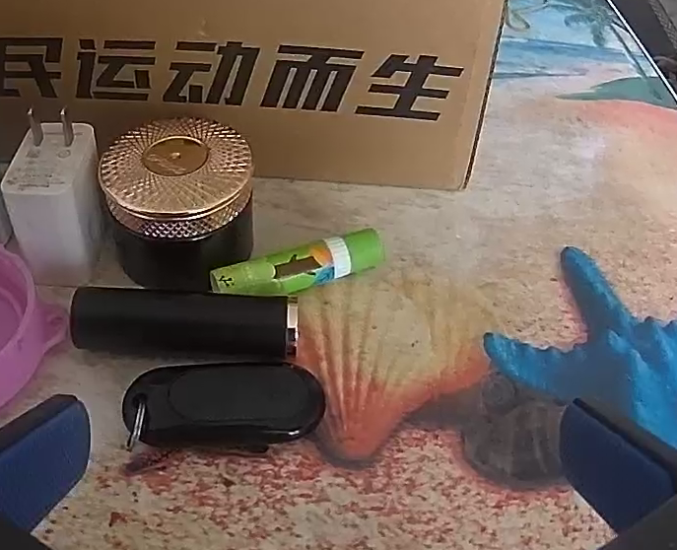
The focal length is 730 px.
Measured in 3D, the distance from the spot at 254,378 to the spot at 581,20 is 36.9 centimeters.
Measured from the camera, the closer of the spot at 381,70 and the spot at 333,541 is the spot at 333,541.
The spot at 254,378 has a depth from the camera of 23.8 centimeters.
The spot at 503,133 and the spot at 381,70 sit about 10.7 centimeters from each other.
